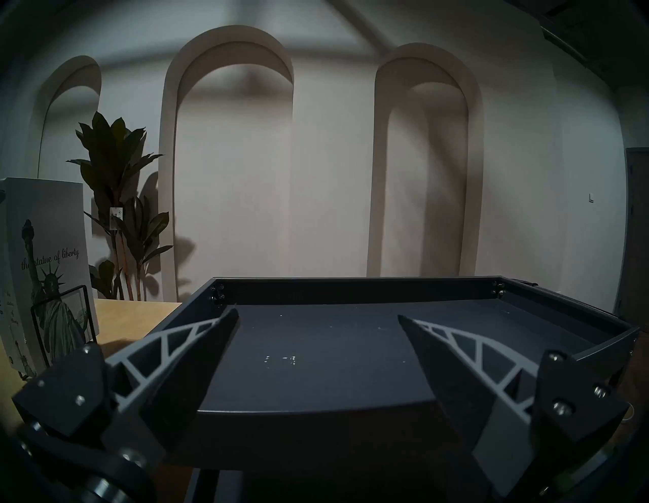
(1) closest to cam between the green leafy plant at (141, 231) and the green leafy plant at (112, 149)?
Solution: green leafy plant at (112, 149)
